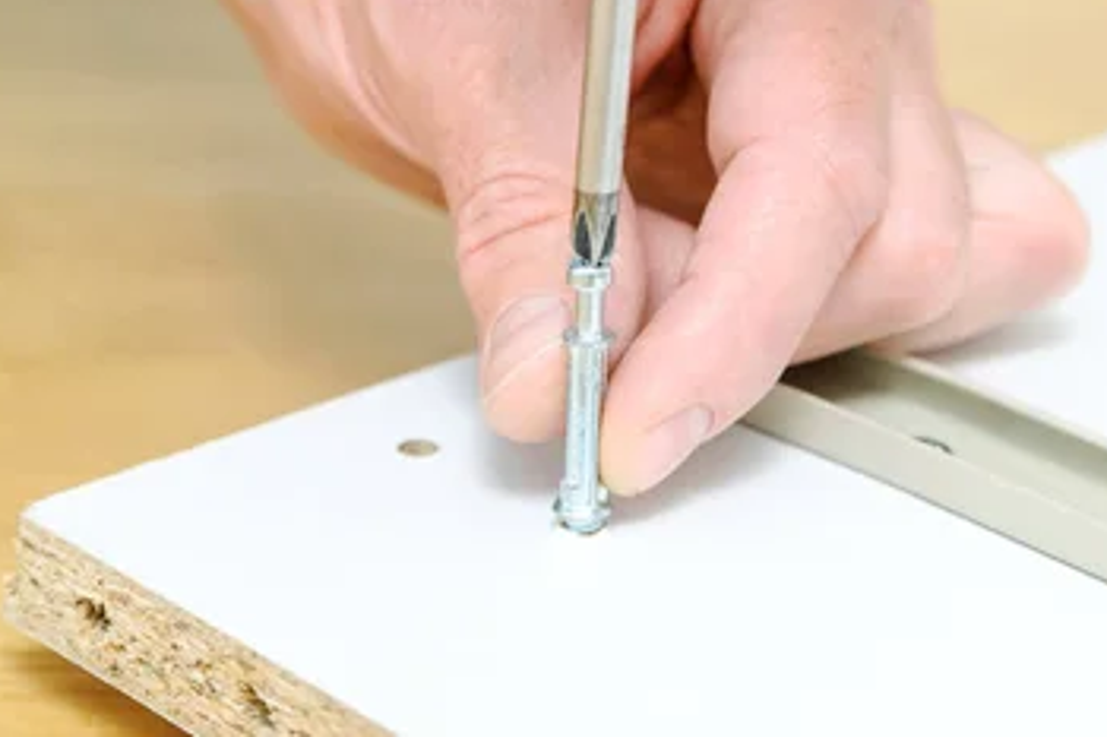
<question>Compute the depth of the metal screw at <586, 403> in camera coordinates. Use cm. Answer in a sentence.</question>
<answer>That's 53.6 cm.</answer>
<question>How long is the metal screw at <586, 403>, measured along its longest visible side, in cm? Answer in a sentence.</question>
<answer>It measures roughly 3.4 cm.</answer>
